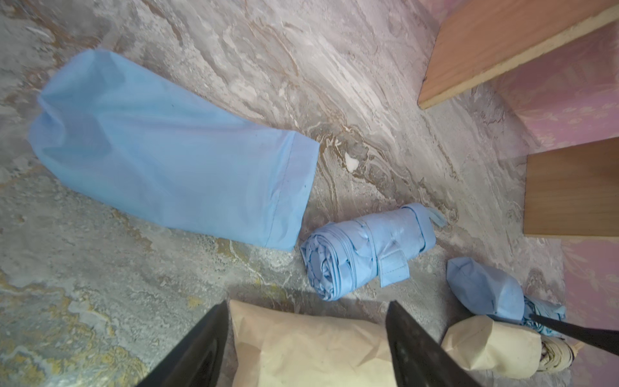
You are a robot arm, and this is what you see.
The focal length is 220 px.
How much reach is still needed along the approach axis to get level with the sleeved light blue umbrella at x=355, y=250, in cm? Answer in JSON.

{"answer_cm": 7}

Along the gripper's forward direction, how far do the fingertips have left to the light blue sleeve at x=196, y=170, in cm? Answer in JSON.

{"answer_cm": 8}

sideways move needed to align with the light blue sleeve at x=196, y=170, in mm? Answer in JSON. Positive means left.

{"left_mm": 76}

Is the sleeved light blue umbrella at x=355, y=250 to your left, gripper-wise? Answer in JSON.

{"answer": false}

